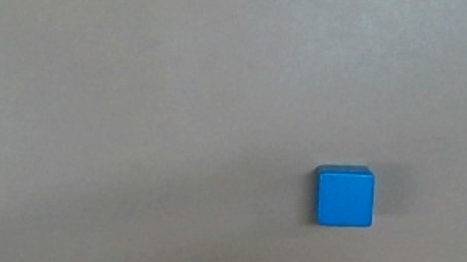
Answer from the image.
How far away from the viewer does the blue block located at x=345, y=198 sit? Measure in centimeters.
56.1 cm
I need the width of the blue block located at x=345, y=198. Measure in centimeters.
5.2 cm
